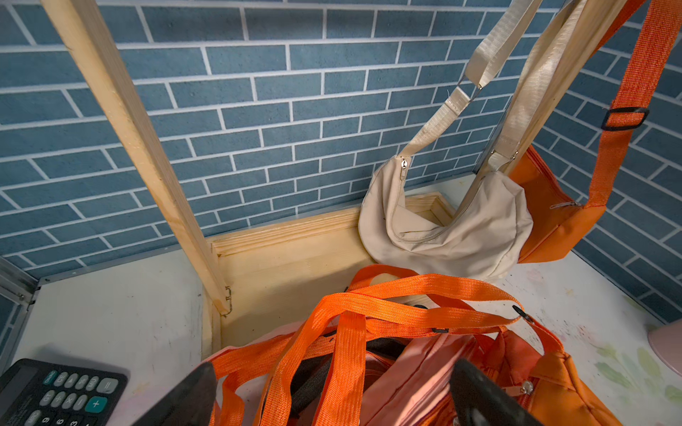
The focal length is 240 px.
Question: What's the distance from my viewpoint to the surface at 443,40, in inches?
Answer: 18.4in.

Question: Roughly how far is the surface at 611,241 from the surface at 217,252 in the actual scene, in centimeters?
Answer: 89.5cm.

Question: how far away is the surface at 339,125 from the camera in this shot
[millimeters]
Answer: 502mm.

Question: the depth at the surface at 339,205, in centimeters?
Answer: 65.6cm.

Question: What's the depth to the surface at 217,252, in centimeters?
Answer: 45.0cm.

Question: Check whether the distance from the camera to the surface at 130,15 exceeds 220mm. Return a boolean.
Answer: True

